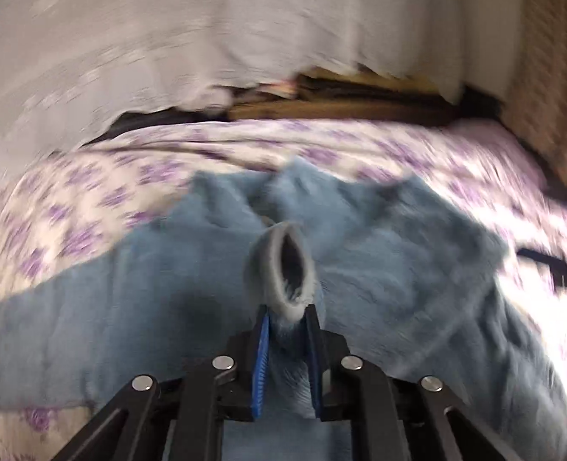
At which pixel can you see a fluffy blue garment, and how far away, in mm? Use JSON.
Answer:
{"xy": [395, 262], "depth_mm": 206}

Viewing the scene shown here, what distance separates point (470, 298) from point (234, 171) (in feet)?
1.02

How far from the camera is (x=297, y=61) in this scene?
0.51 meters

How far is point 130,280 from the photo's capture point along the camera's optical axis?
7.60 inches

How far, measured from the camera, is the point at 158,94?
0.50 meters

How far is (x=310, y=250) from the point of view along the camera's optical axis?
0.22 m

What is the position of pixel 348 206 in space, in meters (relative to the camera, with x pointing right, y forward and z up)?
(0.071, 0.280, 0.026)

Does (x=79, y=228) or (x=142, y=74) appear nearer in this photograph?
(x=79, y=228)

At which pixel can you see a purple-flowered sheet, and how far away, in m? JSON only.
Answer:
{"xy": [77, 207], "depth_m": 0.283}

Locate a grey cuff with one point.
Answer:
[282, 267]

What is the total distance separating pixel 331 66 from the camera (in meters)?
0.51

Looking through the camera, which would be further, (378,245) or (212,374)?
(378,245)

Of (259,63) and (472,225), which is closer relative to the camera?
(472,225)

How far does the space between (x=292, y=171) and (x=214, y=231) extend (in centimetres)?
11.5

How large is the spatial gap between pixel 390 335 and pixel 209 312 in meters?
0.13

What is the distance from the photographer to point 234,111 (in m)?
0.55

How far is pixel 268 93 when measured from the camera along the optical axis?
568 millimetres

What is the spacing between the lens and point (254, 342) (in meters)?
0.09

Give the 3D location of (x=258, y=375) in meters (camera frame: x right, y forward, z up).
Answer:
(-0.008, 0.070, -0.044)

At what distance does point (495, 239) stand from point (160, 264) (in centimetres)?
33.1
